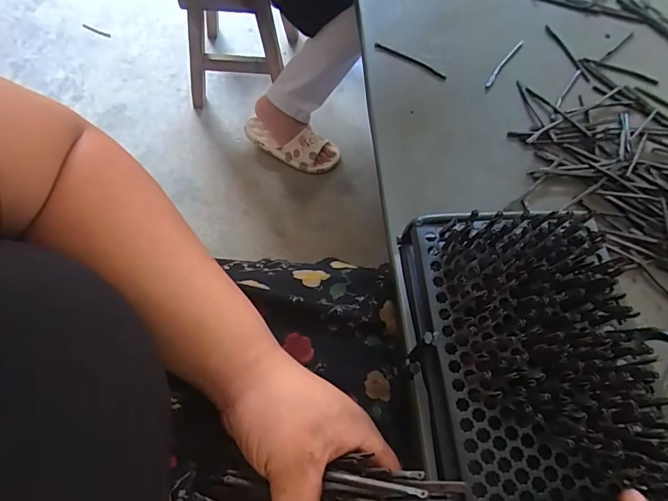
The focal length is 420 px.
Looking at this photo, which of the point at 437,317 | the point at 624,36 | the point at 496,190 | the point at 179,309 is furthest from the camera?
the point at 624,36

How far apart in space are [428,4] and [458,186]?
27.1 centimetres

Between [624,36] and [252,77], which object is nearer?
[624,36]

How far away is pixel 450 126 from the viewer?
0.476m

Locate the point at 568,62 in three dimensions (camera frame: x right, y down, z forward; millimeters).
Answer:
(294, -236, 530)

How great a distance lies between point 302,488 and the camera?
22.0 centimetres

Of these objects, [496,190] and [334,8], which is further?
[334,8]

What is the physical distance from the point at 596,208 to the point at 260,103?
2.584 feet

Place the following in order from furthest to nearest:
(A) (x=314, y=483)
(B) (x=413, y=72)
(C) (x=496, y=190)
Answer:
(B) (x=413, y=72) > (C) (x=496, y=190) > (A) (x=314, y=483)

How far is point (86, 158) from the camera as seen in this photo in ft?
0.908

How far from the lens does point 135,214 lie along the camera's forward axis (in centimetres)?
27.6

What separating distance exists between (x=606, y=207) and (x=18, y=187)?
493 mm

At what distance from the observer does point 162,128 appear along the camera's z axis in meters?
1.104

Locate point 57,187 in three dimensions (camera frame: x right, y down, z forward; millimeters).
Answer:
(-168, -38, 257)

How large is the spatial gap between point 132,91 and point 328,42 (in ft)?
1.811

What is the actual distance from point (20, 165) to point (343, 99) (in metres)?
0.983

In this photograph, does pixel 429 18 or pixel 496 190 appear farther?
pixel 429 18

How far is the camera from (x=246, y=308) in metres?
0.280

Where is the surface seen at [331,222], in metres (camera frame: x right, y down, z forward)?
(-0.006, -0.064, 0.971)

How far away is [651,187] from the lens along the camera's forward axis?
1.420ft

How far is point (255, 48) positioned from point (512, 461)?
1.304m

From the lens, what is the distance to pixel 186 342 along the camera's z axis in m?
0.266

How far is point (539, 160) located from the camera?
1.515ft
